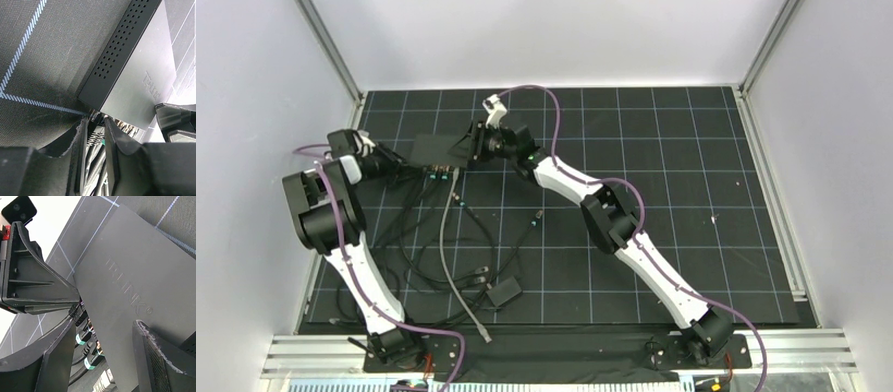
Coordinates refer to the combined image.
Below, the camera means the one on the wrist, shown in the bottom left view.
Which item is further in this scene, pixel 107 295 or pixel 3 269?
pixel 3 269

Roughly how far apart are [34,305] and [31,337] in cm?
14.3

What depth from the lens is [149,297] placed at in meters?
0.151

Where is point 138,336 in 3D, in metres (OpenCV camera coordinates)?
(0.024, 0.025, 0.126)

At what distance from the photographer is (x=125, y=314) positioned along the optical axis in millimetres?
165

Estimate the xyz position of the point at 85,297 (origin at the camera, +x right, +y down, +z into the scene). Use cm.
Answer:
(-1.2, 0.3, 21.8)

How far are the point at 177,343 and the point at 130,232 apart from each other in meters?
0.110

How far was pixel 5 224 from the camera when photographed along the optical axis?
0.282 meters

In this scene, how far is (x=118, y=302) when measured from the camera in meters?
0.176

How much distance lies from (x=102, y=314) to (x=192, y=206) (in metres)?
0.118

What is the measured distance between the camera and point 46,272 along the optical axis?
0.816ft

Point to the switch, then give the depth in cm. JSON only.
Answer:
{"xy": [151, 287], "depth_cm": 15.3}

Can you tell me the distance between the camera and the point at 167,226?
0.194 metres

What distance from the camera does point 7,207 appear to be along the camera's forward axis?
0.278 m

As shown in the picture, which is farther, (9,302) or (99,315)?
(9,302)

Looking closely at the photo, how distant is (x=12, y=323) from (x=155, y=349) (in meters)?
0.439

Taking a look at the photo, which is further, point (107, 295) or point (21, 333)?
point (21, 333)

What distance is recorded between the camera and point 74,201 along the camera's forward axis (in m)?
0.410
